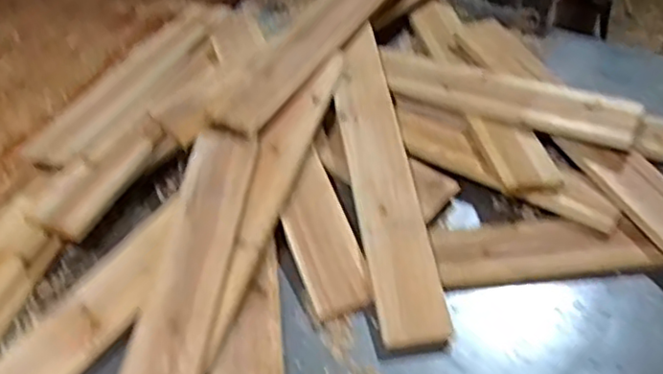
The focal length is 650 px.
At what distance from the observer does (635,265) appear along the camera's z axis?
30.87 inches

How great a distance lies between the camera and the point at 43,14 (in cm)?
118.0

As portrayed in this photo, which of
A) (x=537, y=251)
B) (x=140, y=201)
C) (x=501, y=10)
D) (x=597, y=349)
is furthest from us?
(x=501, y=10)

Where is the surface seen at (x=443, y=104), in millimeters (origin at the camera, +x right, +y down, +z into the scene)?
(163, -121, 946)

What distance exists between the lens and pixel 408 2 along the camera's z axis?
1.12 m

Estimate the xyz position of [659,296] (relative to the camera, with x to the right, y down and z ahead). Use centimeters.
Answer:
(38.5, 12.9, 76.2)

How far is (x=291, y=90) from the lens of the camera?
34.45 inches

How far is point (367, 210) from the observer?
82.3cm

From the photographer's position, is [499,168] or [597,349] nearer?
[597,349]

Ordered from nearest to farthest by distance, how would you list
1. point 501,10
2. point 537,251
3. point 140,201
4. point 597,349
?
point 597,349 → point 537,251 → point 140,201 → point 501,10

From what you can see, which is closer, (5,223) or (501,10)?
(5,223)

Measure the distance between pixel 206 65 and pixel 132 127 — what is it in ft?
0.52

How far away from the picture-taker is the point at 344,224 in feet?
2.69

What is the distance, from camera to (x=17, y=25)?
115.4cm

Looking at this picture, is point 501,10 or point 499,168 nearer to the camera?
point 499,168

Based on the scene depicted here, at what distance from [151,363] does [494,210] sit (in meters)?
0.48

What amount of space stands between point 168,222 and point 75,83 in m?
0.41

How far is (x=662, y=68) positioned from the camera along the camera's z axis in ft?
3.44

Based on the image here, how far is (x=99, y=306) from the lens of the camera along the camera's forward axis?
2.410 ft

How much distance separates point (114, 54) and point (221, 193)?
454 mm

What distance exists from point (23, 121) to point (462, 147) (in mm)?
654

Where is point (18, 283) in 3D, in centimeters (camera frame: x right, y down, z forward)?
(-37.2, 11.5, 77.1)

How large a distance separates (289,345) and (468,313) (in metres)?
0.21
